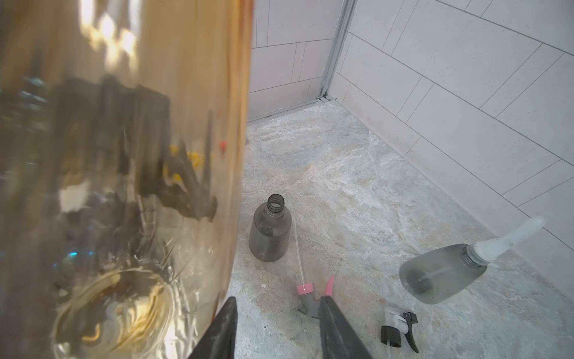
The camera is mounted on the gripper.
If every pixel's y is replaced by the image height minus y, which side of the black-and-white nozzle located at (399, 329) does the pink-and-grey spray nozzle located at (305, 295) land on, right or left?
left
A person stands across from the camera looking straight at it. To that person, is the black-and-white nozzle located at (399, 329) on the right or left side of the pink-and-grey spray nozzle located at (305, 295)?
left
